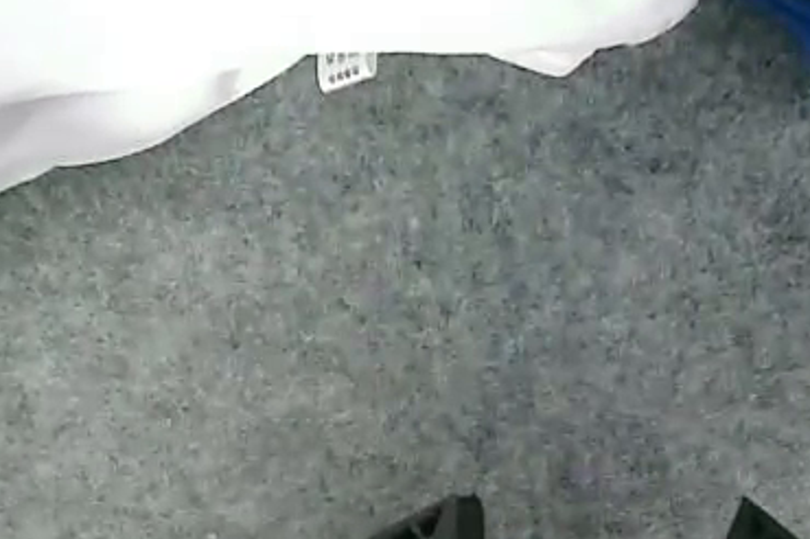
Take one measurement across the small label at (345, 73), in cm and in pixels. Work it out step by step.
Real size ≈ 1.2 cm
Edges: (318, 73), (375, 73)
Size in the image = 375 - 318 = 57 px
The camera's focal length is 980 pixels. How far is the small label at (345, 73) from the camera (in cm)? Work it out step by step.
Depth = focal length * real size / size in the image = 980 * 1.2 / 57 = 20.6 cm
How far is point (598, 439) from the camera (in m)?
0.237
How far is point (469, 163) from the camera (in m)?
0.214
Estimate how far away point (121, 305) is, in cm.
22.5
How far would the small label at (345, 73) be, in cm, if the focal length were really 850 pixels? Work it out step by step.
Depth = focal length * real size / size in the image = 850 * 1.2 / 57 = 17.9 cm
